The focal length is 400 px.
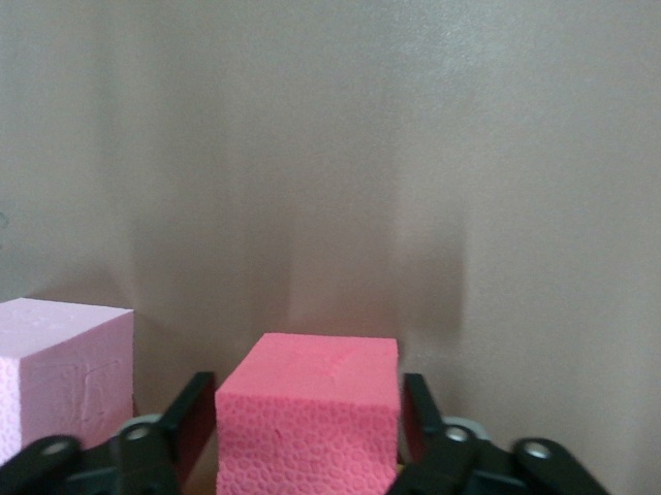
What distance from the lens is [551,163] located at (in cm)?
16.2

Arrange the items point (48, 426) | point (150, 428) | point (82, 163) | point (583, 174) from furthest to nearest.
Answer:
1. point (82, 163)
2. point (583, 174)
3. point (48, 426)
4. point (150, 428)

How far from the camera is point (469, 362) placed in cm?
17.5

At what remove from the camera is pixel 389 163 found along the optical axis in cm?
16.8

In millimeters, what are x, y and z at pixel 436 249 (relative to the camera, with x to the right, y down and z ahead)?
(44, -1, 170)

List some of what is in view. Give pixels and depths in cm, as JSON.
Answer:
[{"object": "pale pink block", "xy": [62, 376], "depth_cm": 14.7}]

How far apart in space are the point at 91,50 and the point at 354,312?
0.164 m

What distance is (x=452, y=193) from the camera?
167mm

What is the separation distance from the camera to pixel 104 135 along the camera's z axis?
179 mm

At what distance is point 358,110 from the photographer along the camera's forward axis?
0.167 metres

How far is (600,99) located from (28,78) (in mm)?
245

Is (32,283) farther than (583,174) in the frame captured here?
Yes

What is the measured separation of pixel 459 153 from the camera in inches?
6.49

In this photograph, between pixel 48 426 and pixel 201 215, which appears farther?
pixel 201 215

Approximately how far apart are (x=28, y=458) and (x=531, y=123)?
0.197m

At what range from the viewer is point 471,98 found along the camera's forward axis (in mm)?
162

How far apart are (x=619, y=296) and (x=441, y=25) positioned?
133mm

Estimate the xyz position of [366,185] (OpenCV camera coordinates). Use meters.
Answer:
(0.014, -0.028, 0.170)
